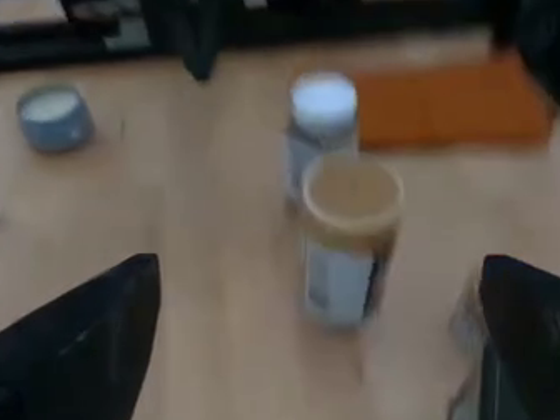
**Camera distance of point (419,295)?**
About 0.392 metres.

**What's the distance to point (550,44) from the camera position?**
About 0.676 metres.

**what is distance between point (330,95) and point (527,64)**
About 0.316 metres.

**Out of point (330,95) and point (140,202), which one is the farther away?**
Point (140,202).

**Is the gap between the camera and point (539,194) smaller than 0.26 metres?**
Nope.

